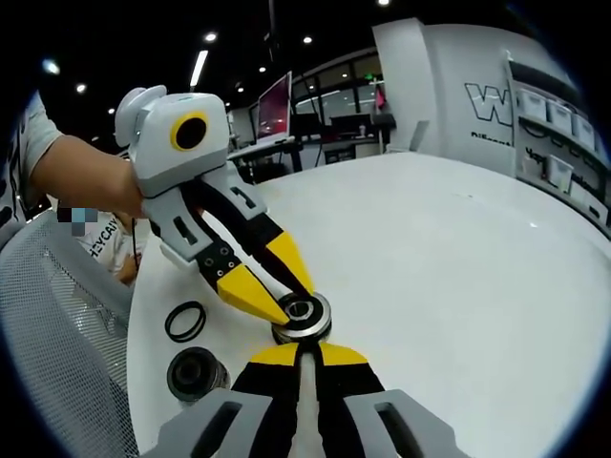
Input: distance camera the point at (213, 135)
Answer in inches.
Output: 4.7 in.
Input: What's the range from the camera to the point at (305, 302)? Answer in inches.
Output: About 5.1 in from the camera.
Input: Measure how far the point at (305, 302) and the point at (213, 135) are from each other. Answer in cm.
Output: Approximately 13.5 cm.
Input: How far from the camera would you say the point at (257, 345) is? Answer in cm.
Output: The point at (257, 345) sits about 12.5 cm away.
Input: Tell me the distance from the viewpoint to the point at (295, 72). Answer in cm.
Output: 314.6 cm from the camera.
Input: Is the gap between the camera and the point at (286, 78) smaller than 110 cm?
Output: yes
